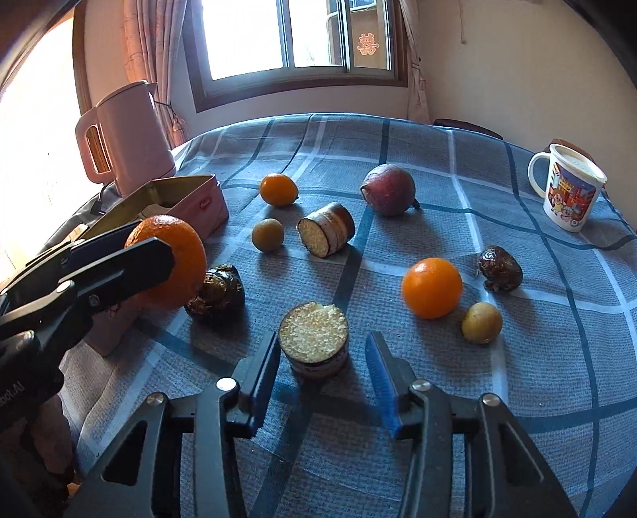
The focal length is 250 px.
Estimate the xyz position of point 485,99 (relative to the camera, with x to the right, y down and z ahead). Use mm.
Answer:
(1488, -1581, 1398)

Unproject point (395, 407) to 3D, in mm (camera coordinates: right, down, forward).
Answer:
(25, 45, 71)

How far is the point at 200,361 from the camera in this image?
0.427 ft

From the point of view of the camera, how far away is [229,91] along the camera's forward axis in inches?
36.76

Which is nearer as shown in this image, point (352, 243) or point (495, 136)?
point (352, 243)

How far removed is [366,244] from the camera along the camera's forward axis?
19.6 centimetres

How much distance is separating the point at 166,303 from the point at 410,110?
250.2cm

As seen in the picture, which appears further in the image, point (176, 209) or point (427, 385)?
point (176, 209)

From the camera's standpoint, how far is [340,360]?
111mm

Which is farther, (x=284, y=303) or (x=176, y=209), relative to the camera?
(x=176, y=209)

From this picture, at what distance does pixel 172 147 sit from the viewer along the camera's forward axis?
834mm

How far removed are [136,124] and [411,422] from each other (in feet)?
1.810

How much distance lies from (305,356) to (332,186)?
0.224 meters

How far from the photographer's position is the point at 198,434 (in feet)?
0.166

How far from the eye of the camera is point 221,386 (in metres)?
0.072

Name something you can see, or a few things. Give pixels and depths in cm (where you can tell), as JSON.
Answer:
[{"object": "pink kettle", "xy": [126, 135]}, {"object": "purple round fruit", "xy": [388, 189], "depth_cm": 19.6}, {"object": "printed mug", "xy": [569, 187]}, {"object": "dark wrinkled fruit", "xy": [217, 293], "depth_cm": 13.9}]

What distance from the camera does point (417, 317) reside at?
144 mm

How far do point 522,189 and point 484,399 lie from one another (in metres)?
0.359
